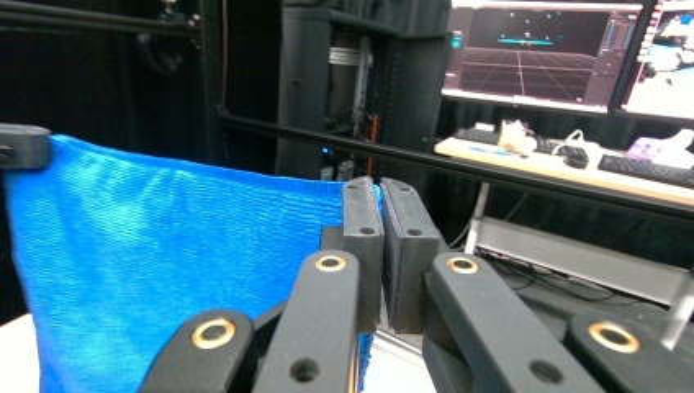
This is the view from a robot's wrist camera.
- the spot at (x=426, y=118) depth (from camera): 147 cm
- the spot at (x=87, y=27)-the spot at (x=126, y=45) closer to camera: The spot at (x=87, y=27)
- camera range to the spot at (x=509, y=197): 173 cm
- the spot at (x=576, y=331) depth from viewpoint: 6 cm
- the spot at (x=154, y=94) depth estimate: 128 cm
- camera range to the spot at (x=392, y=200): 10 cm
